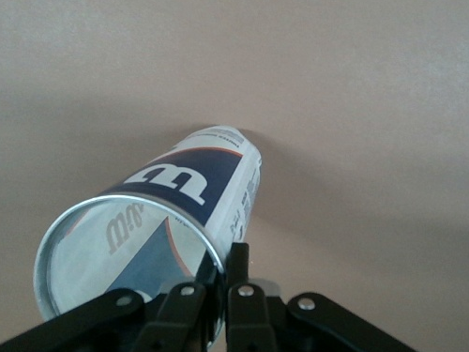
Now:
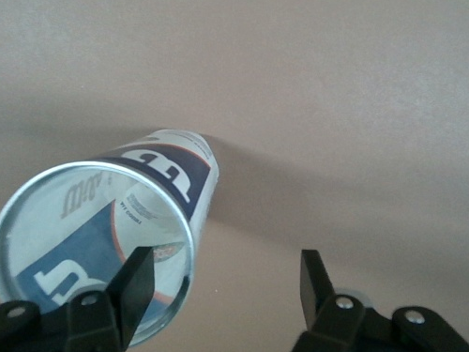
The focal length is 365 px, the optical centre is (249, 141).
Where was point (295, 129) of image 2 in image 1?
[329, 99]
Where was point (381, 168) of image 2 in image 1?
[420, 138]
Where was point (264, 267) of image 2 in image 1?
[299, 239]
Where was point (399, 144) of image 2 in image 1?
[438, 112]
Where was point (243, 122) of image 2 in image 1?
[277, 93]
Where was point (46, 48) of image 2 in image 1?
[83, 25]
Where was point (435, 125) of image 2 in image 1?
out of view
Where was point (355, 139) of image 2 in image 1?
[392, 108]
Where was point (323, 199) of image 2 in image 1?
[359, 170]
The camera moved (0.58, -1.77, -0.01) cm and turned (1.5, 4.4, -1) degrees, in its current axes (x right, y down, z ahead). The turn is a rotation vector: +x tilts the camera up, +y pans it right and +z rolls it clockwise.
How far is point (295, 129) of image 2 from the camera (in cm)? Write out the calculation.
Match in image 1: (329, 99)
Lens distortion: small
With the camera's turn undone = (329, 99) rotated by (-1.5, -4.4, 1) degrees = (301, 110)
Parallax in y = 110 - 129 = -19 px
Pixels from centre = 110 - 141 = -31 px
Depth = (focal length * move down - pixels from centre * move ahead) / parallax = (365 * (-1.77) - (-31) * (-0.01)) / (-19) = (-646.05 - 0.31) / (-19) = -646.36 / (-19) = 34.0 cm
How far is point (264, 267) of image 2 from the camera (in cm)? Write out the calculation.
Match in image 1: (299, 239)
Lens distortion: small
With the camera's turn undone = (299, 239) rotated by (-1.5, -4.4, 1) degrees = (269, 249)
Parallax in y = 249 - 267 = -18 px
Pixels from centre = 249 - 141 = 108 px
Depth = (focal length * move down - pixels from centre * move ahead) / parallax = (365 * (-1.77) - 108 * (-0.01)) / (-18) = (-646.05 - (-1.08)) / (-18) = -644.97 / (-18) = 35.8 cm
